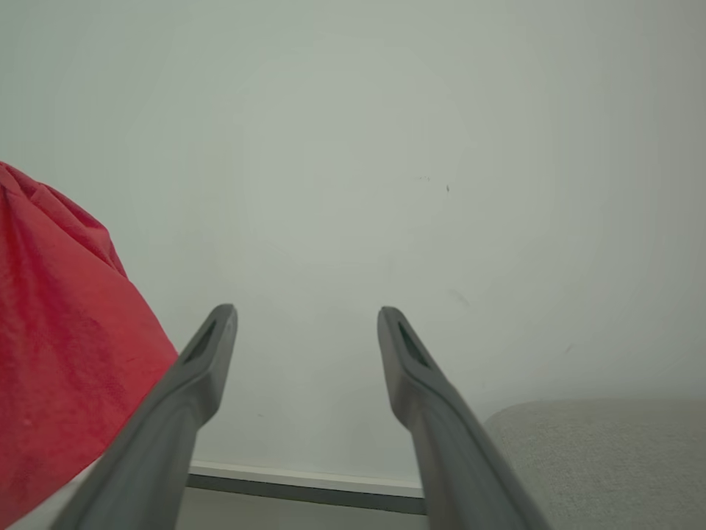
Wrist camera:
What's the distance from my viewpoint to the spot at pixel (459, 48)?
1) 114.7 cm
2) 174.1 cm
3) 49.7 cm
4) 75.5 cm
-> 3
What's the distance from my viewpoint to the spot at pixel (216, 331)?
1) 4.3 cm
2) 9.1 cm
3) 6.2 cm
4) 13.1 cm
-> 2
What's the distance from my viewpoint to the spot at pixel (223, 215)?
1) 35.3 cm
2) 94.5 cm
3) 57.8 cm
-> 3
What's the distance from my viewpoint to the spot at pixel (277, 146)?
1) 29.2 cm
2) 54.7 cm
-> 2
